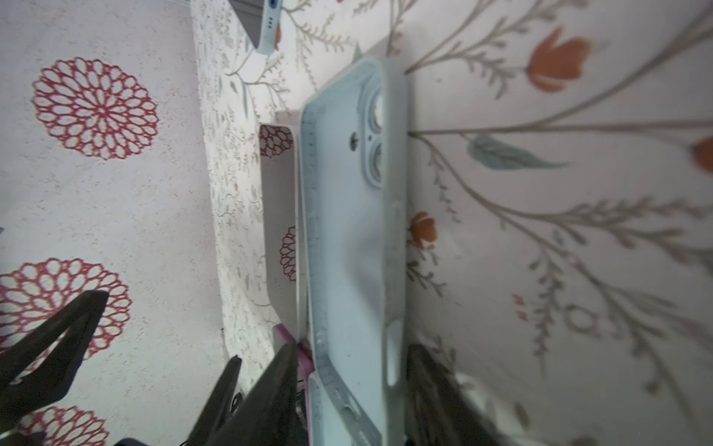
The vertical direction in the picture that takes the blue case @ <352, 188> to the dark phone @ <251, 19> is up.
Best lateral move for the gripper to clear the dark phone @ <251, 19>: right.
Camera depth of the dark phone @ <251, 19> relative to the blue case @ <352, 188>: farther.
